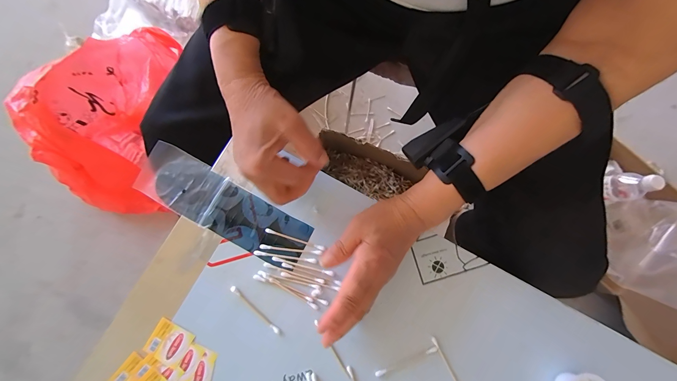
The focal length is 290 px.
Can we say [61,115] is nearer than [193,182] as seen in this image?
No

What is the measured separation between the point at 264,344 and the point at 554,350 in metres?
0.333

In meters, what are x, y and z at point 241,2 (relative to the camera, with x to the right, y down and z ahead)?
(-0.082, -0.160, 0.248)

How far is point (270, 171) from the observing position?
0.268 m

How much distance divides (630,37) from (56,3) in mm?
1384

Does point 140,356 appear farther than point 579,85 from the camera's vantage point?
Yes

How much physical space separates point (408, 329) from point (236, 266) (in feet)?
0.689

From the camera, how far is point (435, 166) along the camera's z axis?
11.81 inches

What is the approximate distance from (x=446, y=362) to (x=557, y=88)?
290 mm

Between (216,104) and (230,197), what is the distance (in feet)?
0.380

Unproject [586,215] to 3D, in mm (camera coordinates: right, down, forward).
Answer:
(278, 28, 326)

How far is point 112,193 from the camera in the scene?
0.611m

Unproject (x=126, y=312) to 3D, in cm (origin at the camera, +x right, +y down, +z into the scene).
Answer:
(-23.5, 13.6, 32.4)

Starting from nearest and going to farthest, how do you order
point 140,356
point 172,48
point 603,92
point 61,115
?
point 603,92 < point 140,356 < point 172,48 < point 61,115

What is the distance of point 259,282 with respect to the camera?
0.334 m

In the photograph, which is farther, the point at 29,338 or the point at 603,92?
the point at 29,338

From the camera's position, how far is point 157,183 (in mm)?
348

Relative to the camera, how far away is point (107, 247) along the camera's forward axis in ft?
2.584

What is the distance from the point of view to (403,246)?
292 mm

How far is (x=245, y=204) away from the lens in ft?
1.150

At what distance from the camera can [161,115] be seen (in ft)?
1.150

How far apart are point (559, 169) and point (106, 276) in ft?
3.396

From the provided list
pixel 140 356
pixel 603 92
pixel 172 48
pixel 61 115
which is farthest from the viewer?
pixel 61 115
